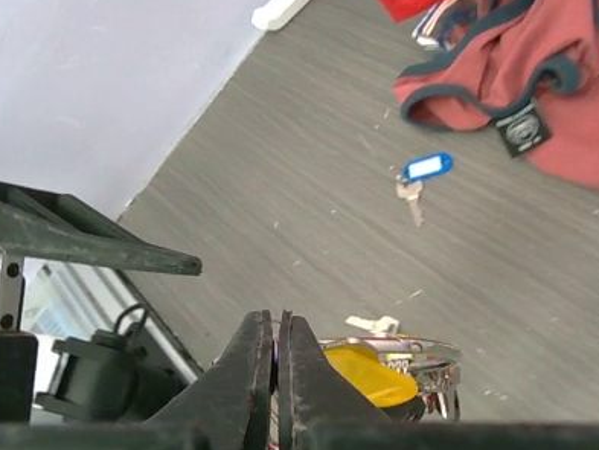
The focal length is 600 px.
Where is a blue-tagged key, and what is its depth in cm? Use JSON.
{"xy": [430, 165], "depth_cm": 57.7}
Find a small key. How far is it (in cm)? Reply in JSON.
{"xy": [409, 191], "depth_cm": 58.2}
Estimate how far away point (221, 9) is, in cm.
79.4
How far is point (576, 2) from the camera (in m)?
0.464
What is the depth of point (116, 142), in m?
0.809
